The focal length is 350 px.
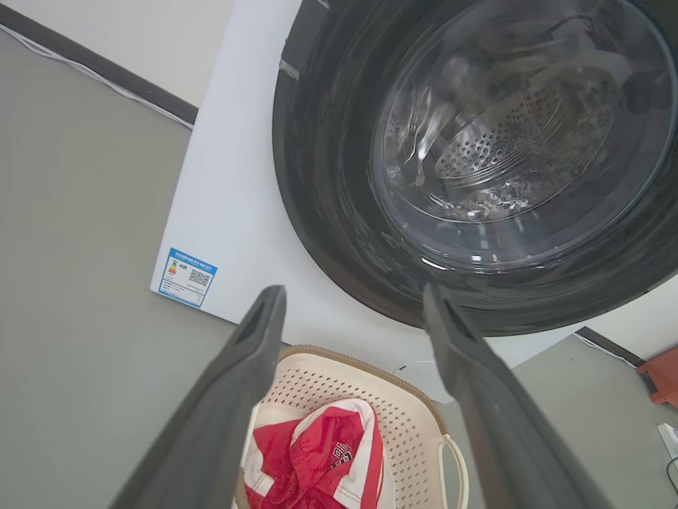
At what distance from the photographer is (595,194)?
396 millimetres

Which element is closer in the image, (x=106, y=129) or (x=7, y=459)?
(x=7, y=459)

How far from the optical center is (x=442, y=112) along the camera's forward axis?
1.223 feet

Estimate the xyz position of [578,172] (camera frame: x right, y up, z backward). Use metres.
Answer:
(0.289, 0.099, -0.397)

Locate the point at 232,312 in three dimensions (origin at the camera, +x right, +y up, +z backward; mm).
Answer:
(-175, -95, -586)

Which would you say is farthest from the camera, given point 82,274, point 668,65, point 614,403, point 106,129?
point 614,403

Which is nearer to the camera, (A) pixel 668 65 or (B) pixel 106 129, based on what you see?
(A) pixel 668 65

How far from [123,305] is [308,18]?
0.490 meters

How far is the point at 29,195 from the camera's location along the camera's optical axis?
0.591m

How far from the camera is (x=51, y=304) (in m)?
0.502

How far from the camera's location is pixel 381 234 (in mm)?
433

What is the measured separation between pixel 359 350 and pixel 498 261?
0.945ft

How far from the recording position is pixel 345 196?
0.402m

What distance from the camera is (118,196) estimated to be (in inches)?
26.50

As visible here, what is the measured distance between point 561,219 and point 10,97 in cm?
102.5

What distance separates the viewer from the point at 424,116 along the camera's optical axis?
374mm

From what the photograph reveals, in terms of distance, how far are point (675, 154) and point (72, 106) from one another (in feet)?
3.457
